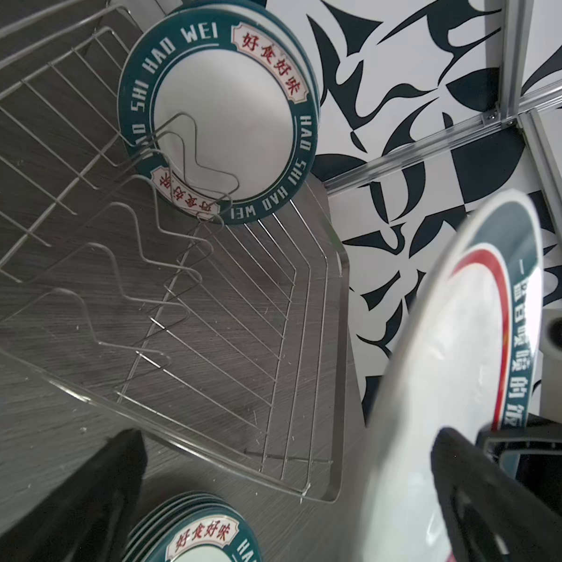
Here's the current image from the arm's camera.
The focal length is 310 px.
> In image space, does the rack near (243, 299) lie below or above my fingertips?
Above.
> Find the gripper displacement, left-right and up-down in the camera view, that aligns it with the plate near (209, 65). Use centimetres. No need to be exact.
Left: 6 centimeters; up: 11 centimeters.
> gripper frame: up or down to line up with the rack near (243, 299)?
Down.
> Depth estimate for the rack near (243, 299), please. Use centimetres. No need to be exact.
43 centimeters.
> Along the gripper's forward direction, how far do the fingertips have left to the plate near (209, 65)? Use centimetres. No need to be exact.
25 centimeters.
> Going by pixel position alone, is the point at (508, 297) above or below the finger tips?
Above.
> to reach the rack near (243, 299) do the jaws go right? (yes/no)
No.
